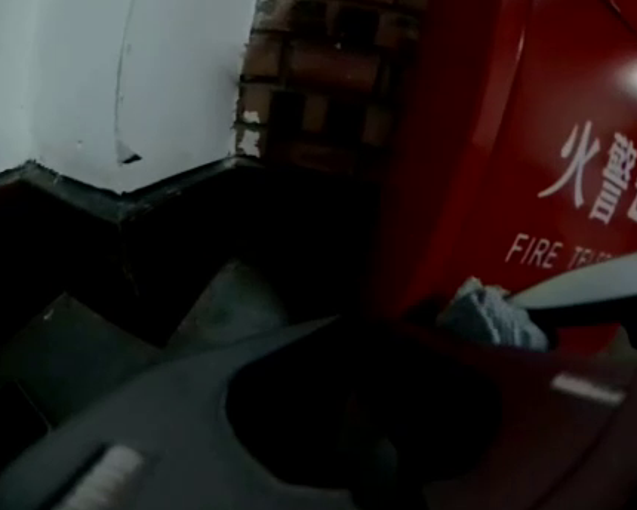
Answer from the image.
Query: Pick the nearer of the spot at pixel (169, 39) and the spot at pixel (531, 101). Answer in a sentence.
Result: The spot at pixel (531, 101) is closest.
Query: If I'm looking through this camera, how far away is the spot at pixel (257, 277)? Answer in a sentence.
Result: The spot at pixel (257, 277) sits about 30.8cm away.
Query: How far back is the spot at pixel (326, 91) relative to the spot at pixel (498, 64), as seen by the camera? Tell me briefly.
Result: 17.1cm, approximately.
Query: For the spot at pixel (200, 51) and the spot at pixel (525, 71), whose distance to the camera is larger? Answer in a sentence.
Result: The farther one is the spot at pixel (200, 51).
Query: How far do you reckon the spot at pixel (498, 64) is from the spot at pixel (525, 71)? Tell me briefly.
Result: approx 1.5cm
